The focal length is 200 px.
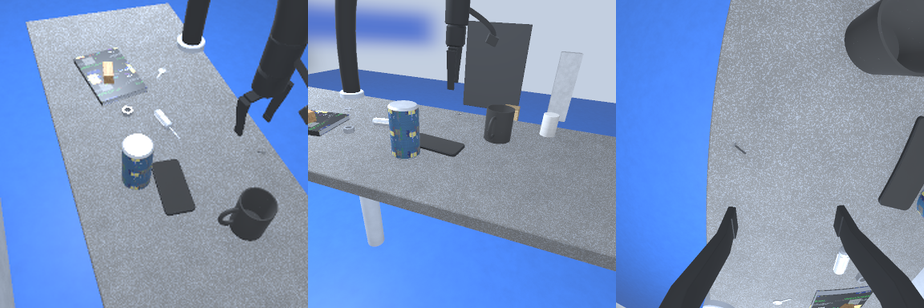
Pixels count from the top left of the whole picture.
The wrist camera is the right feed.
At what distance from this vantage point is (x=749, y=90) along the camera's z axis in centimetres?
22.4

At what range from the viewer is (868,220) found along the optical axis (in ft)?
0.929

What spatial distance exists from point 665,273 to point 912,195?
237.5 centimetres

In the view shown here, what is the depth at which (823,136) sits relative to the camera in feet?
0.784

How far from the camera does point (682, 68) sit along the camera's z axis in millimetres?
993

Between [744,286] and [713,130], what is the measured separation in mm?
337

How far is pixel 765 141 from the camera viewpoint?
9.67 inches

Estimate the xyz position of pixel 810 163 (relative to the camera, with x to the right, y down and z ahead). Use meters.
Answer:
(0.052, 0.012, 0.253)

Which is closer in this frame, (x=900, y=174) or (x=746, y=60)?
(x=746, y=60)

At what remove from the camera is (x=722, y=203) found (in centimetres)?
28.4

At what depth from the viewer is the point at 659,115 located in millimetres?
1098

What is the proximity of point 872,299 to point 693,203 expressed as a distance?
1.236 meters

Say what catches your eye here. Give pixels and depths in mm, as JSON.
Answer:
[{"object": "phone", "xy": [913, 164], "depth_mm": 236}, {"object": "key", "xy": [780, 301], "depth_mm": 381}, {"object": "nut", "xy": [860, 278], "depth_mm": 324}, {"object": "screwdriver", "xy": [840, 261], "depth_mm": 291}, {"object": "bolt", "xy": [738, 148], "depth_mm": 246}, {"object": "mug", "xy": [903, 37], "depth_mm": 170}]

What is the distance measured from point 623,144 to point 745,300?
1.345 meters

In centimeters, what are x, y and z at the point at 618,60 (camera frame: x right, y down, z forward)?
(-100.8, -61.9, 97.0)

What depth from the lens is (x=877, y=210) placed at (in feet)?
0.903
